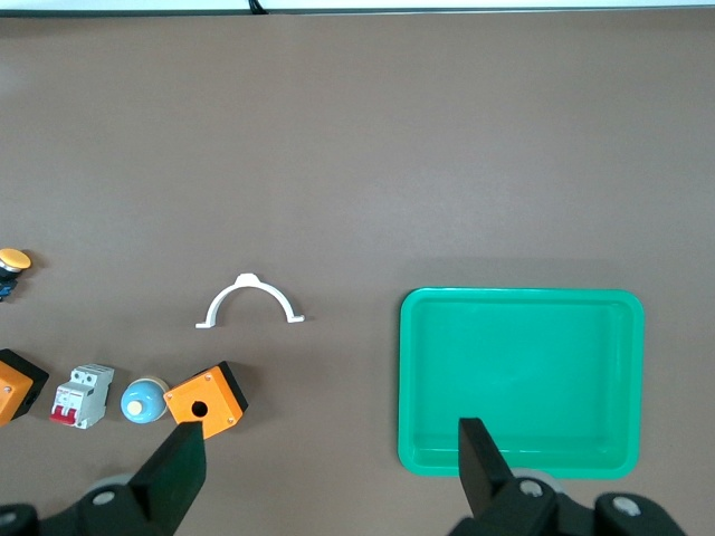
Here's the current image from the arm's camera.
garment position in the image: Garment not visible
